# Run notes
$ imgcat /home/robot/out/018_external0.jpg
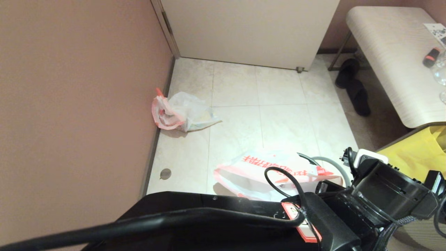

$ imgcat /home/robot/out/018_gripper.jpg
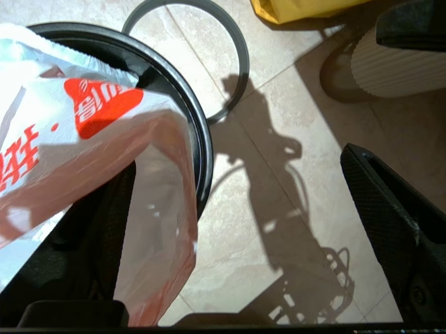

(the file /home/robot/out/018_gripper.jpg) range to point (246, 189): 0.636 m.
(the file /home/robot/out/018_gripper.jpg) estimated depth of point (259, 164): 0.645 m.
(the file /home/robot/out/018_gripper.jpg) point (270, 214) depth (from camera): 0.656 m.
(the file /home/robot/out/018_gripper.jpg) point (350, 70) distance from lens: 0.602 m.
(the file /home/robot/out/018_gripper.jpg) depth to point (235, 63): 0.622 m.
